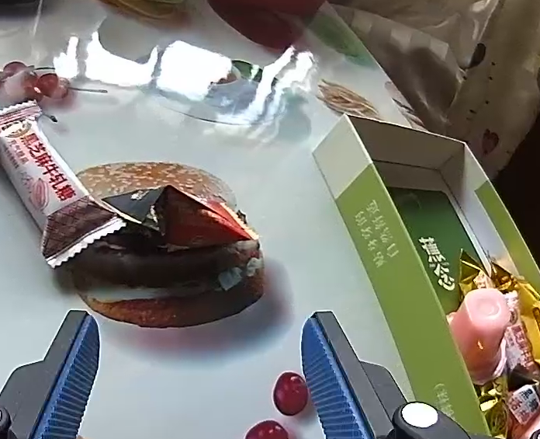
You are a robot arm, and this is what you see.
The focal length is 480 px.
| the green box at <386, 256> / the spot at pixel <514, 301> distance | 112 mm |
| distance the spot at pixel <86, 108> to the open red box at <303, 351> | Open red box not found |
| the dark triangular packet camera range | 191 mm |
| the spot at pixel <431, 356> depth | 225 mm |
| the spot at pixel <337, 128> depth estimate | 284 mm |
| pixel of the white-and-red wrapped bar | <41, 178> |
